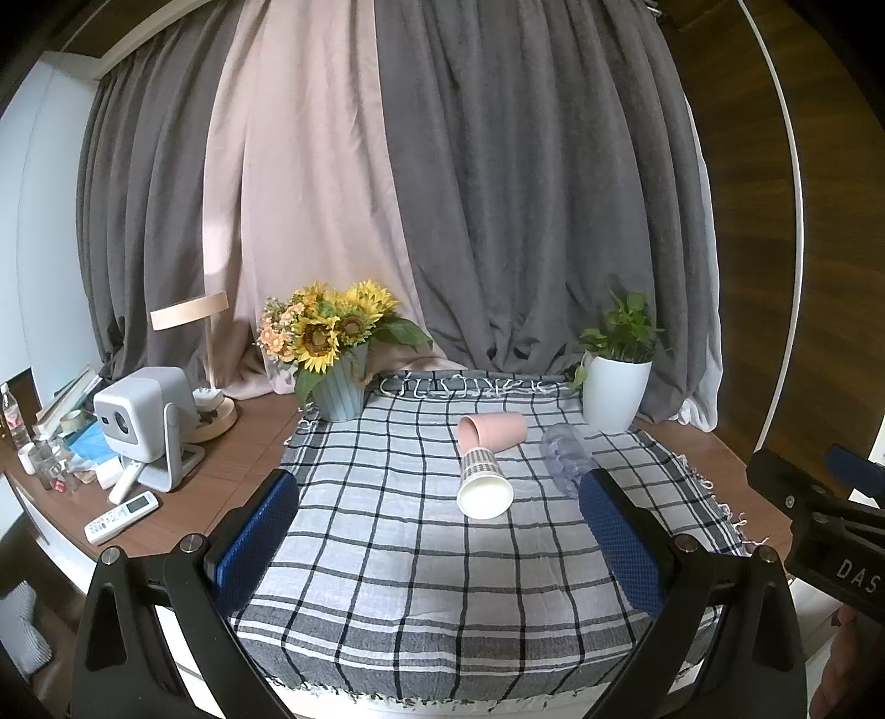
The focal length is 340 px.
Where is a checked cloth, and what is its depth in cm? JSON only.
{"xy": [385, 593], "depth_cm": 31.4}
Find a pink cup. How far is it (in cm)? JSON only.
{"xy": [493, 430], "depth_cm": 54.3}
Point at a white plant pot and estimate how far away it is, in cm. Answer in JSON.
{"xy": [613, 385], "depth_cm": 57.2}
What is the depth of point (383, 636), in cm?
26.2
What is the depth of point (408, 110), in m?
0.56
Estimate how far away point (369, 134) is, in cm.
60.5
